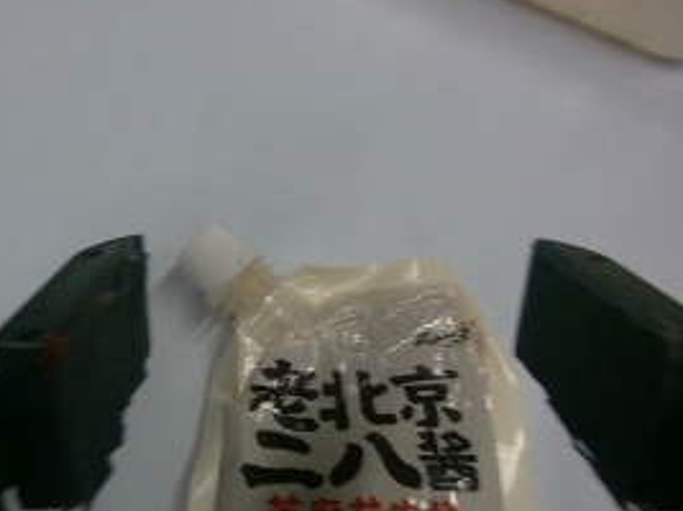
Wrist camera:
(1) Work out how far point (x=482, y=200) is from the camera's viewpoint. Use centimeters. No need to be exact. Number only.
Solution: 21
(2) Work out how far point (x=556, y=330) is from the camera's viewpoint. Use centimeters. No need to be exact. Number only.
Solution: 10
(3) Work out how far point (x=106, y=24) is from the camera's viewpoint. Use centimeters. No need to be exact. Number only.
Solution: 23
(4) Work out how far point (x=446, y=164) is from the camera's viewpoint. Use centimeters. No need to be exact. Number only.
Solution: 21
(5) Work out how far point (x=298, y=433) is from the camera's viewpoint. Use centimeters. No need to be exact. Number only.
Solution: 14
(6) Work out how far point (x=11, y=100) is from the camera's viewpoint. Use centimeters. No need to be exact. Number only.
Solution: 20
